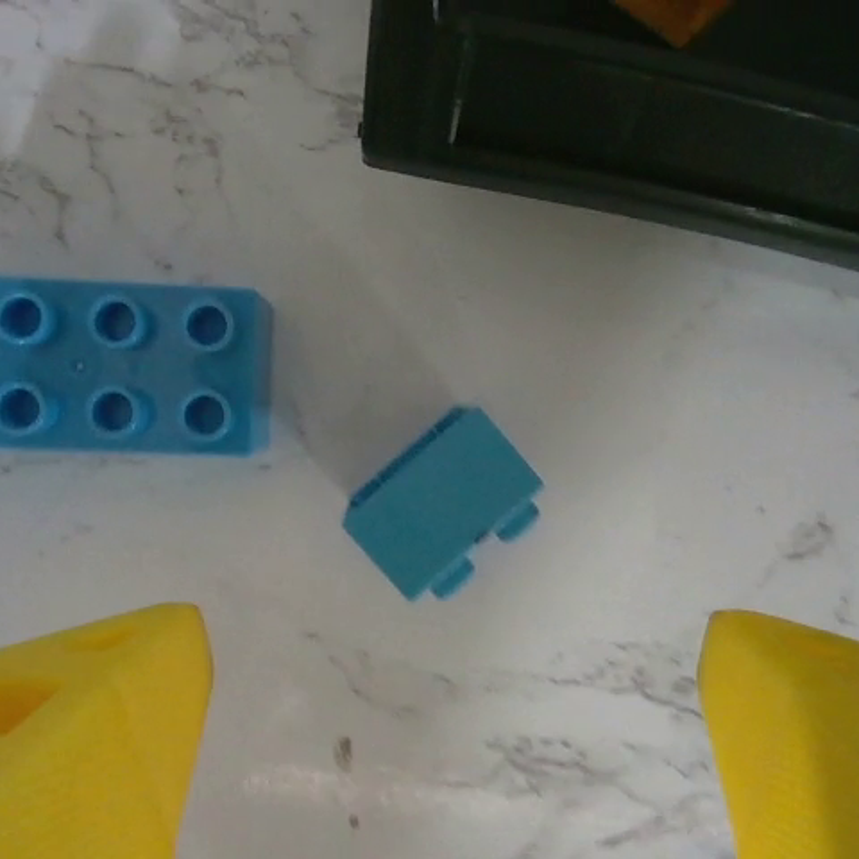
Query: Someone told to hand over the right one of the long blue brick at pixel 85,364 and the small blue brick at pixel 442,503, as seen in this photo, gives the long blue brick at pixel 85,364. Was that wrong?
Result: yes
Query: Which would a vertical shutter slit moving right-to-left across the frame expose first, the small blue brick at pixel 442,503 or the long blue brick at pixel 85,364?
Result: the small blue brick
